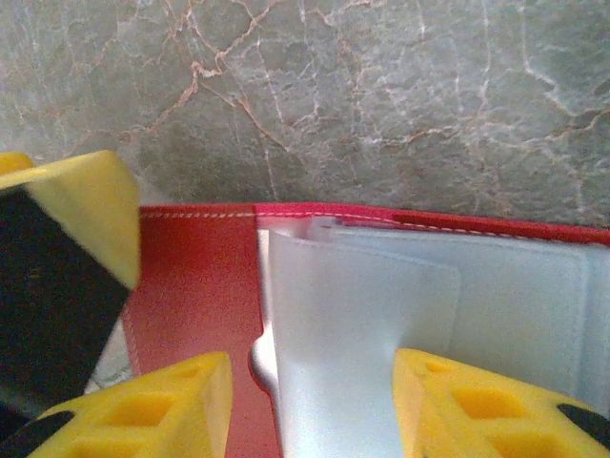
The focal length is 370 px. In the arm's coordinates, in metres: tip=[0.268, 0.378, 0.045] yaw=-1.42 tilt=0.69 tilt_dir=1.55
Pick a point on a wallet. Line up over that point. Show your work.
Wallet: pixel (312, 291)
Going straight down, the gripper lands at: (341, 339)
Gap right in the image ≈ -0.010 m
Gap up in the image ≈ 0.012 m
Image right, in the arm's axes = (cos(yaw), sin(yaw)) = (cos(-1.42), sin(-1.42)) = (0.150, -0.989)
Image up, in the arm's axes = (-sin(yaw), cos(yaw)) = (0.989, 0.150)
Move = gap right × image right + gap up × image up = -0.010 × (0.150, -0.989) + 0.012 × (0.989, 0.150) = (0.010, 0.012) m
Goal = tip + move = (0.268, 0.378) + (0.010, 0.012) = (0.278, 0.390) m
Distance to move = √(0.010² + 0.012²) = 0.016 m
Lined up to begin with (within 0.02 m)? 0.016 < 0.02, so yes
